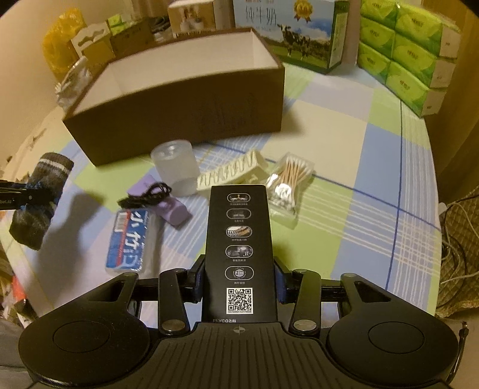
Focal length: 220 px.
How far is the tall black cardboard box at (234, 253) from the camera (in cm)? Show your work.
Real span ≈ 3.6 cm
Edge pixels: (205, 253), (272, 253)
Apparent span = 272 - 205 = 67 px
Distance from the camera = focal length * real span / apparent span = 220 * 3.6 / 67 = 11.8 cm
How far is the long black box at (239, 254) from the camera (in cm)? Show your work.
Real span ≈ 3.6 cm
Edge pixels: (205, 254), (272, 254)
Apparent span = 272 - 205 = 67 px
Distance from the camera = focal length * real span / apparent span = 220 * 3.6 / 67 = 11.8 cm
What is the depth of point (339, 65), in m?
0.48
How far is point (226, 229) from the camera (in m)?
0.13
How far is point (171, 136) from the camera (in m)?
0.33
